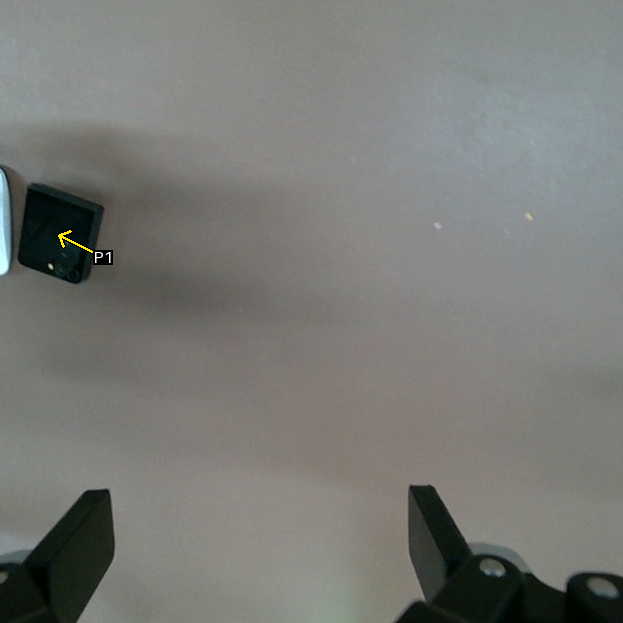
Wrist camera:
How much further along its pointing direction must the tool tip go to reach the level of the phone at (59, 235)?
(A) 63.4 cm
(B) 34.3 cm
B
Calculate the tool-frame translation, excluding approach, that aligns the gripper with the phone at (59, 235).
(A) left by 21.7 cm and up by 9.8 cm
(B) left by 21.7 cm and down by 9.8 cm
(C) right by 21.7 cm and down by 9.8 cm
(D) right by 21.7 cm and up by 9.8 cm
A
